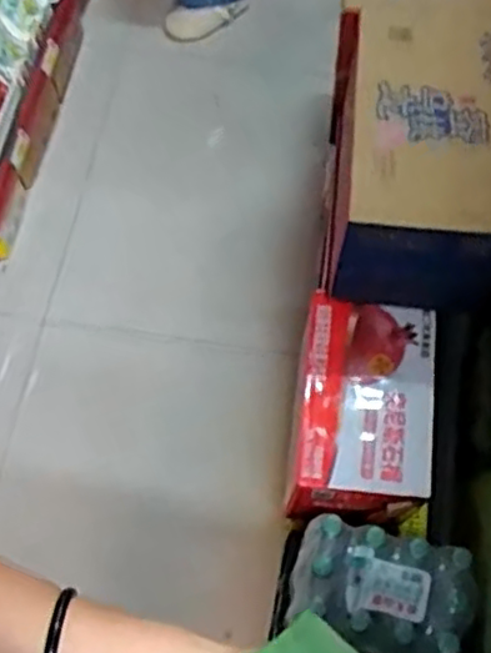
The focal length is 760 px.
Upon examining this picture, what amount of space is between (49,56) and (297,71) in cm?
60.8

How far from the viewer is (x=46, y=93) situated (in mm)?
1744

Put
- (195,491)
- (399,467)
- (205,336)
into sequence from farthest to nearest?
(205,336)
(195,491)
(399,467)

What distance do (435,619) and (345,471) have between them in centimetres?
24.4

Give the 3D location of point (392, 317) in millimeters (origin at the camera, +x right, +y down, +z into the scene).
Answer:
(234, -13, 1213)

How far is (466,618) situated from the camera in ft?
3.255

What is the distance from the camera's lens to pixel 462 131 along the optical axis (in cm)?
108.4

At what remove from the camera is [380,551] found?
1011 millimetres

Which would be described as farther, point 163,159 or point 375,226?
point 163,159

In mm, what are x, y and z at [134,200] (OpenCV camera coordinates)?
(-265, -297, 1881)

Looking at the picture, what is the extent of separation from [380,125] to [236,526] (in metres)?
0.835

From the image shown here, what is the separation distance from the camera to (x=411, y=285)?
1.158 m

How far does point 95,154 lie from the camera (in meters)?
1.863

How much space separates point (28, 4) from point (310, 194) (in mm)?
735

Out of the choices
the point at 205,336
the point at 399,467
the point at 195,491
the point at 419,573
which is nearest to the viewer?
the point at 419,573

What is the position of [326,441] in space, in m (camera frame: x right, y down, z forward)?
(0.124, 0.175, 1.147)

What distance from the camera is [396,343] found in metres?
1.197

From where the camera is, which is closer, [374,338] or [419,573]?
[419,573]

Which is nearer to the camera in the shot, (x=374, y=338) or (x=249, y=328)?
(x=374, y=338)

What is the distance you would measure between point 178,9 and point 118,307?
2.556ft

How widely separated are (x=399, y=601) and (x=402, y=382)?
341mm

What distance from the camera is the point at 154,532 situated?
5.108 ft

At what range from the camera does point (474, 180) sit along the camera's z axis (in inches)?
41.01
